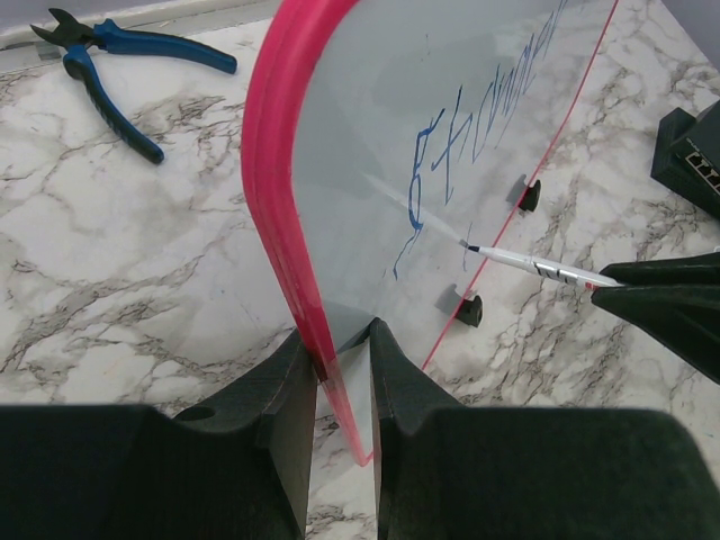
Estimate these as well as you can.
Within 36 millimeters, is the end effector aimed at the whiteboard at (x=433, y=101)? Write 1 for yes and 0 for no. 0
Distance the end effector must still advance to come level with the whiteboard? 18 millimeters.
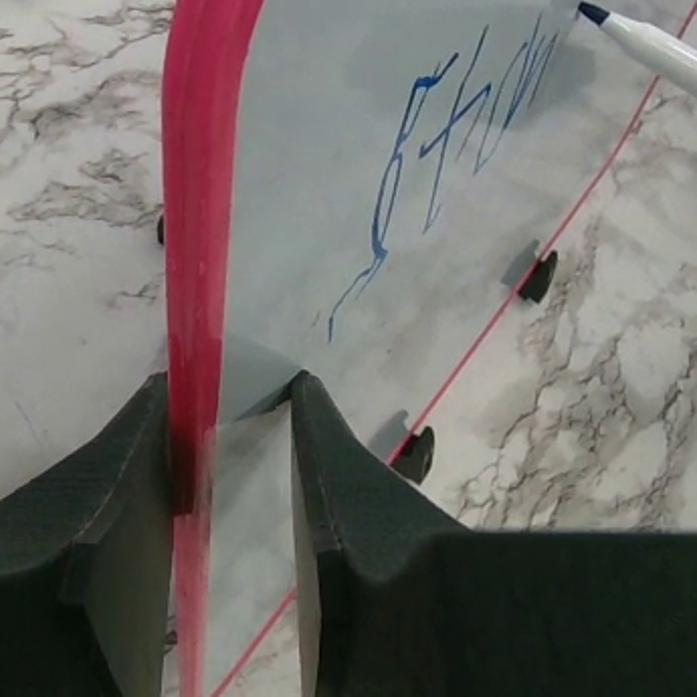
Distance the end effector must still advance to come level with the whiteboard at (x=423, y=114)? 27 millimeters.
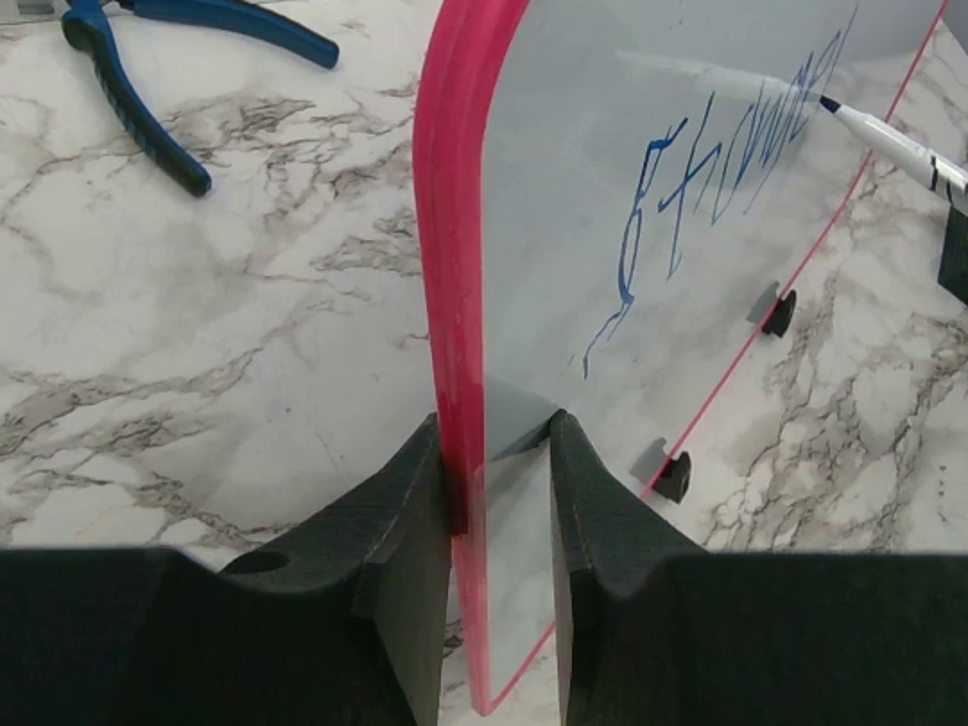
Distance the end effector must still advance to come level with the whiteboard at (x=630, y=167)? 11 millimeters.
